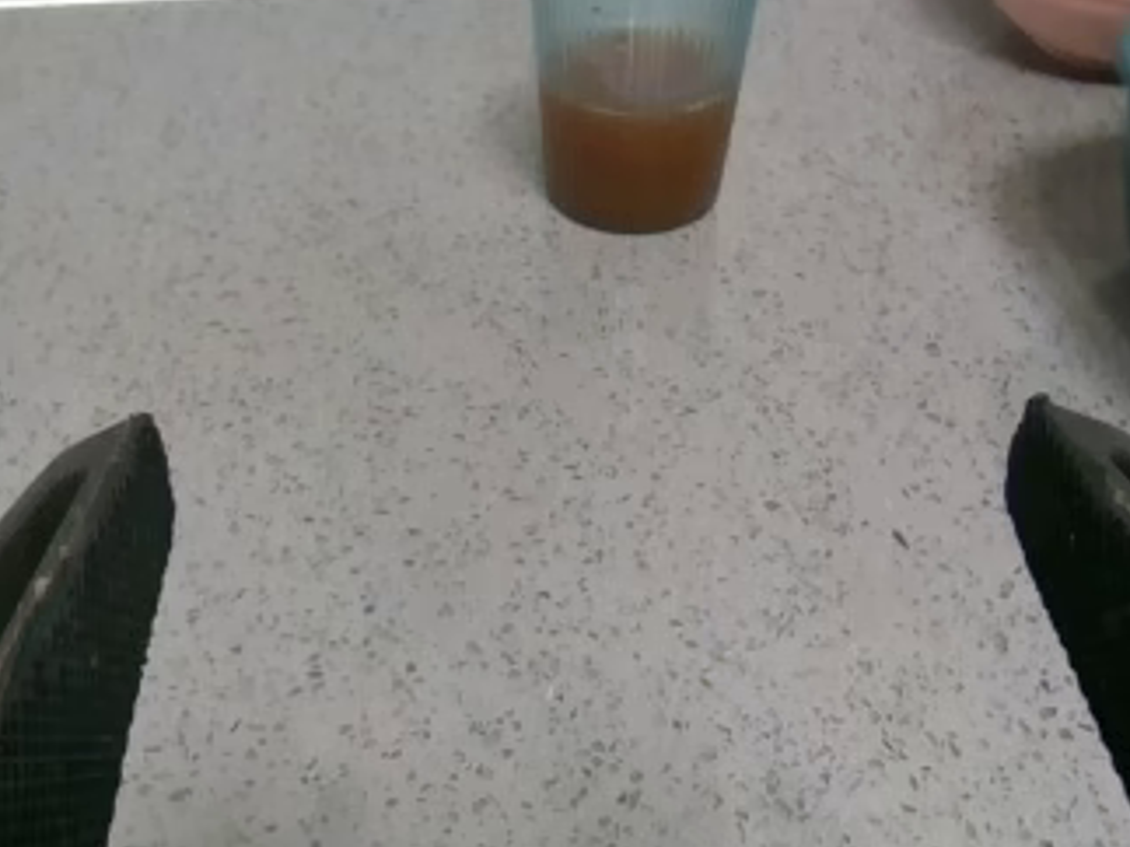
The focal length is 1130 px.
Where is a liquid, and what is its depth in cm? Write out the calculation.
Location: (634, 99)
Edges: (544, 133), (729, 133)
Size in the image = 729 − 544 = 185 px
Actual size ≈ 6.9 cm
Depth = focal length × actual size ÷ size in the image = 1130 × 6.9 ÷ 185 = 42.1 cm
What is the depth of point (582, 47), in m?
0.39
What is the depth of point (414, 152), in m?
0.49
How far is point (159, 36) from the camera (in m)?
0.58
